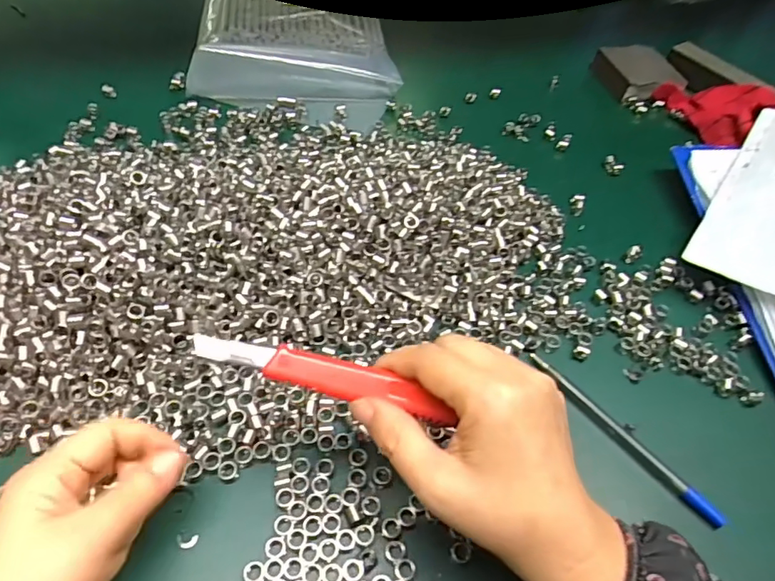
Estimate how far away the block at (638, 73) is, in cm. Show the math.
Edge pixels: (590, 66), (687, 84)
Real size parallel to the image plane ≈ 11.1 cm
Size in the image = √((687 − 590)² + (84 − 66)²) = 99 px
Focal length ≈ 530 px
Depth = focal length × real size / size in the image = 530 × 11.1 / 99 = 59.4 cm
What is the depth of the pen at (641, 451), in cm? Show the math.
Edge pixels: (531, 353), (723, 526)
Real size parallel to the image plane ≈ 16.4 cm
Size in the image = √((723 − 531)² + (526 − 353)²) = 258 px
Depth = focal length × real size / size in the image = 530 × 16.4 / 258 = 33.7 cm
